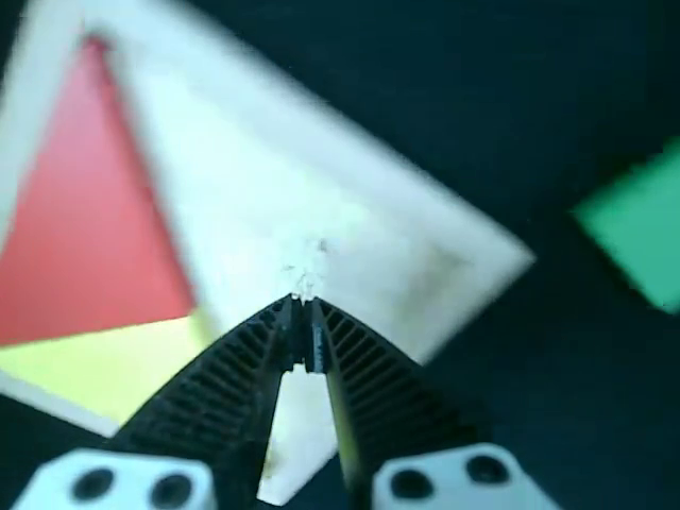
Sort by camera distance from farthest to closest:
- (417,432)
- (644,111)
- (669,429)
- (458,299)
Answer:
(669,429), (458,299), (644,111), (417,432)

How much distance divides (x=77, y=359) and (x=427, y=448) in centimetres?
11.5

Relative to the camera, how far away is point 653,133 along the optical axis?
110 millimetres

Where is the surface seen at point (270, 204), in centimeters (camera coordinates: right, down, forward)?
(-1.6, -1.1, 12.2)

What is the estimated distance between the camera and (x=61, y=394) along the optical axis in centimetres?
15.5

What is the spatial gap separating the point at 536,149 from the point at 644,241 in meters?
0.037

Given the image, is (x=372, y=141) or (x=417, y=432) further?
(x=372, y=141)

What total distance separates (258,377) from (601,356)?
0.102m

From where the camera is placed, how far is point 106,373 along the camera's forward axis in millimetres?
150

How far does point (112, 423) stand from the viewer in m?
0.161

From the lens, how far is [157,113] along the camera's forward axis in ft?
0.367

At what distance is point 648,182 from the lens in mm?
113

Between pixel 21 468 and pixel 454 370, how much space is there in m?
0.158

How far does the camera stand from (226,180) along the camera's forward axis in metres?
0.119

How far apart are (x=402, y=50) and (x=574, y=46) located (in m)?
0.036

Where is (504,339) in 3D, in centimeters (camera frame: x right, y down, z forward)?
(4.9, 2.6, 13.9)

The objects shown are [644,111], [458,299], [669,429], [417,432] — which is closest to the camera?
[417,432]

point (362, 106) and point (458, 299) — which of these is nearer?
point (362, 106)

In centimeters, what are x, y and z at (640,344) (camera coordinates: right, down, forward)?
(8.8, 2.8, 13.9)

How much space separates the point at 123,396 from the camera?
0.508ft

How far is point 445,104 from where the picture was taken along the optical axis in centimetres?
10.9

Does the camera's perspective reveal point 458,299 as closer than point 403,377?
No

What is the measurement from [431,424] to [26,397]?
13.8 cm
